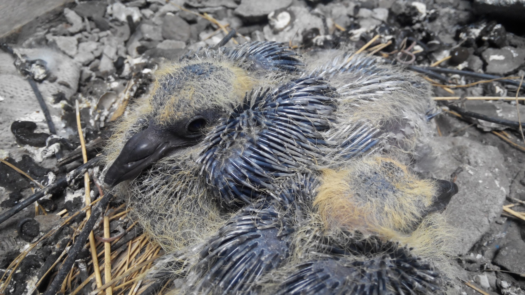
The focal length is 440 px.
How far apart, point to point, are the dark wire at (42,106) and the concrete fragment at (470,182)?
about 18.7 cm
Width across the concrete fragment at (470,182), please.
about 4.1 cm
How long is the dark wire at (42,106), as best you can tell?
about 2.8 cm
